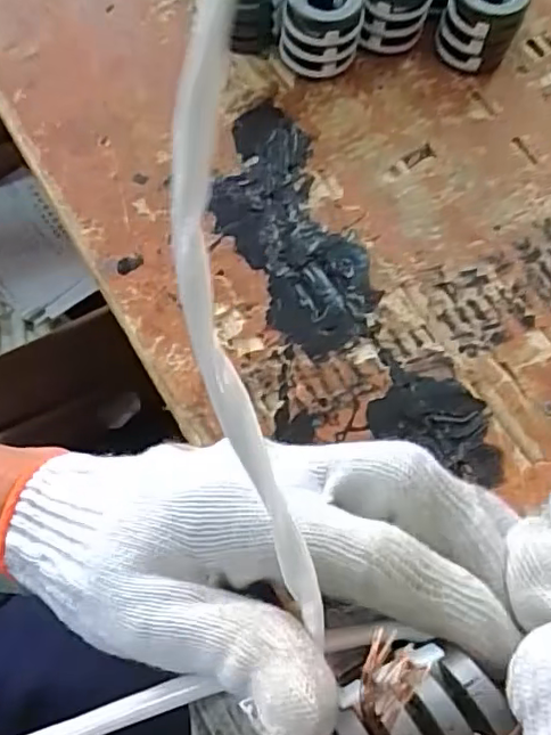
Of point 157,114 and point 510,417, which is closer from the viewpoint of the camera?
point 510,417

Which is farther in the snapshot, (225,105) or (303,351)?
(225,105)

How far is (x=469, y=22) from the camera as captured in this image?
0.476 m

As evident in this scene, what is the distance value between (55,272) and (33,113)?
0.517m

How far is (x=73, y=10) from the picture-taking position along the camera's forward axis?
51.1 cm

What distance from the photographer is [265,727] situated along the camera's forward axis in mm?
157

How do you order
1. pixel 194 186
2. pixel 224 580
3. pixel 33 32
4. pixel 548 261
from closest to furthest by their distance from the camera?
pixel 194 186
pixel 224 580
pixel 548 261
pixel 33 32

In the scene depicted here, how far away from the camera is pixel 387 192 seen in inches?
17.74

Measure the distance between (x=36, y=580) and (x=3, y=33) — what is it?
42.3 cm

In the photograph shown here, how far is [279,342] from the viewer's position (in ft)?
1.296

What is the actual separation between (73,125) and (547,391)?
34.0 centimetres

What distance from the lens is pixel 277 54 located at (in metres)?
0.492

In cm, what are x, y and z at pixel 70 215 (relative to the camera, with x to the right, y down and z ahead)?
(-13.0, -9.4, 42.7)

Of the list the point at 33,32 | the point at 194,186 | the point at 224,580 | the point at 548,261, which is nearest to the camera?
the point at 194,186

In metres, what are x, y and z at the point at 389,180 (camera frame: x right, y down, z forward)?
(0.071, -0.115, 0.454)

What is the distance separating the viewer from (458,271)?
42.8 cm

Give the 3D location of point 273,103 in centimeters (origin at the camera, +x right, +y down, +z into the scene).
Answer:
(-0.3, -17.2, 47.4)

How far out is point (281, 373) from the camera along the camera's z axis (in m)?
0.391

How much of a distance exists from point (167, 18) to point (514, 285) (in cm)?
30.2

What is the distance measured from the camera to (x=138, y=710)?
0.194 metres

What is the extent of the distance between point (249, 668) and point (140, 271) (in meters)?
0.290

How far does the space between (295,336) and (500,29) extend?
0.247 metres

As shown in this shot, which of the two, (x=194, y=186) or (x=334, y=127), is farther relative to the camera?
(x=334, y=127)
